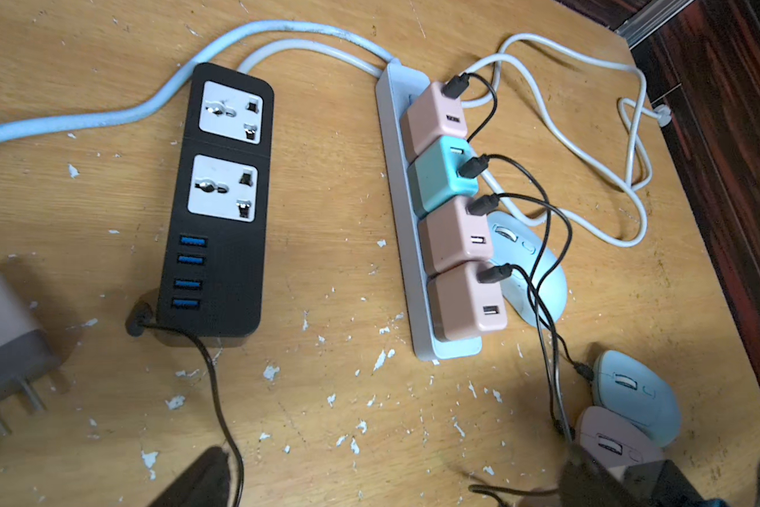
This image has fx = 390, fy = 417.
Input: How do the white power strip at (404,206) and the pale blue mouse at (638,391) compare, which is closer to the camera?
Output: The white power strip, I think.
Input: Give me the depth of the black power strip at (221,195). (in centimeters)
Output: The depth is 21.5 centimeters.
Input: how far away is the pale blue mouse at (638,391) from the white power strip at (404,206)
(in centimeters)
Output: They're about 25.8 centimeters apart.
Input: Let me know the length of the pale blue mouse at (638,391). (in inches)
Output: Somewhere around 3.5 inches.
